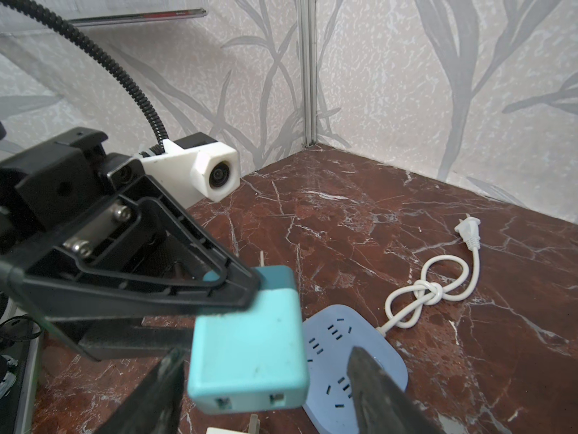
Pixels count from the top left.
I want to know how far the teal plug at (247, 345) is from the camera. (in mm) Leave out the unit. 82
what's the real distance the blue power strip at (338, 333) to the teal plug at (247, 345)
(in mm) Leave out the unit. 205
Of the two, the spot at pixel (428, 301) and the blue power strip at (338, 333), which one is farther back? spot at pixel (428, 301)
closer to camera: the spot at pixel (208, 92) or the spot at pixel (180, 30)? spot at pixel (180, 30)
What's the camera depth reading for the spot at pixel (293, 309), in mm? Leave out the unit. 91
